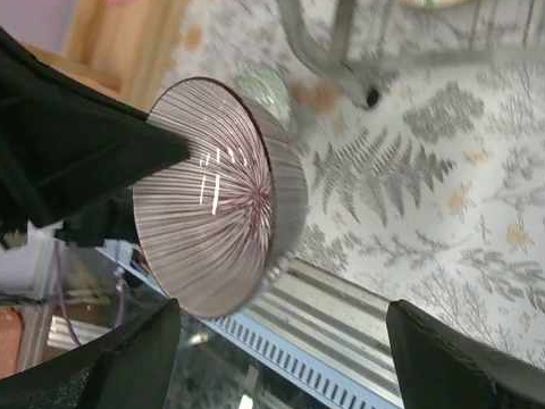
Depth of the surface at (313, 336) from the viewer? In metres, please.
approx. 0.479 metres
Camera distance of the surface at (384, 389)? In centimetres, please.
approx. 42.4 centimetres
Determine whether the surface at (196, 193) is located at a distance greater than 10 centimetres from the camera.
yes
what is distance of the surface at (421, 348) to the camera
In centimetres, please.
approx. 10.7 centimetres
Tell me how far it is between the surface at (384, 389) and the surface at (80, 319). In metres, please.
approx. 0.575 metres
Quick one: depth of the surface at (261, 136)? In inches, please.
approx. 7.2 inches
